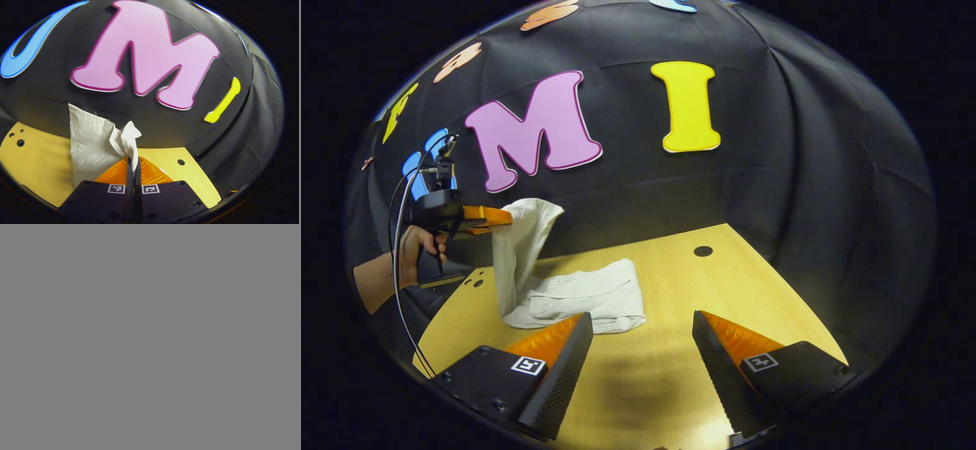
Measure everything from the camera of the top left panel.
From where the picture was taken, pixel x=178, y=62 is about 17.7 centimeters away.
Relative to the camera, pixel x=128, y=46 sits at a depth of 13.3 centimeters.
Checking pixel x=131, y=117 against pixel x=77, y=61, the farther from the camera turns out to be pixel x=131, y=117.
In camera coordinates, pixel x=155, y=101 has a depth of 23.1 centimeters.
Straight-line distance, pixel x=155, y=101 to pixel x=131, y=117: 7.6 centimeters.
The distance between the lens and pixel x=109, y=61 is 14.0 centimeters.
